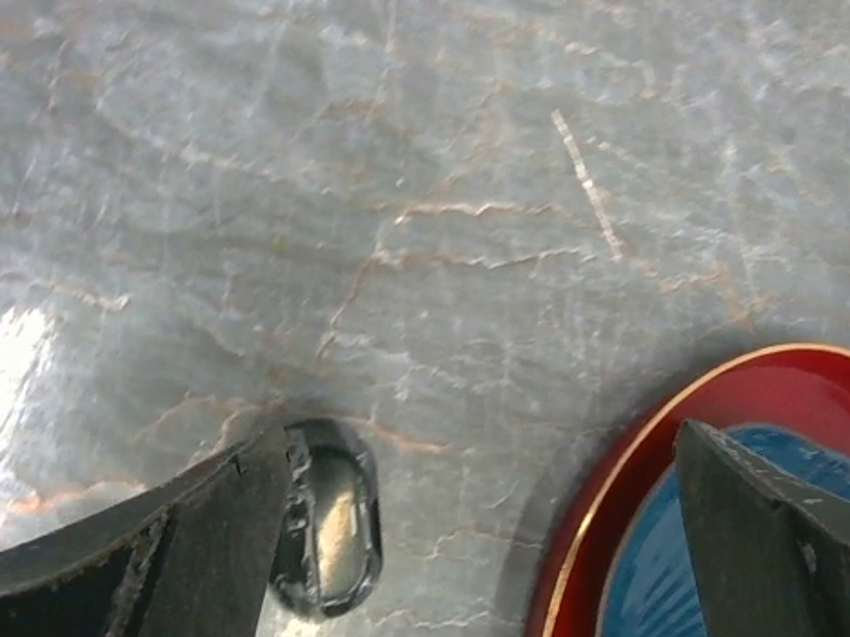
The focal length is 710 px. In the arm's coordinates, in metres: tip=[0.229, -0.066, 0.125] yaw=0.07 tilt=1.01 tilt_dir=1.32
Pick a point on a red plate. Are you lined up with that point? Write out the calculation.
Red plate: at (820, 391)
Spot straight below the gripper: (348, 427)
Gap right in the image ≈ 0.252 m
Gap up in the image ≈ 0.011 m
Image right, in the arm's axes = (cos(yaw), sin(yaw)) = (cos(0.07), sin(0.07)) = (0.998, 0.070)
Image up, in the arm's axes = (-sin(yaw), cos(yaw)) = (-0.070, 0.998)
Move = gap right × image right + gap up × image up = 0.252 × (0.998, 0.070) + 0.011 × (-0.070, 0.998) = (0.251, 0.029) m
Target = tip + move = (0.229, -0.066) + (0.251, 0.029) = (0.480, -0.037) m
Distance to move = √(0.251² + 0.029²) = 0.253 m
Lined up (within 0.02 m)? 0.253 ≥ 0.02, so no
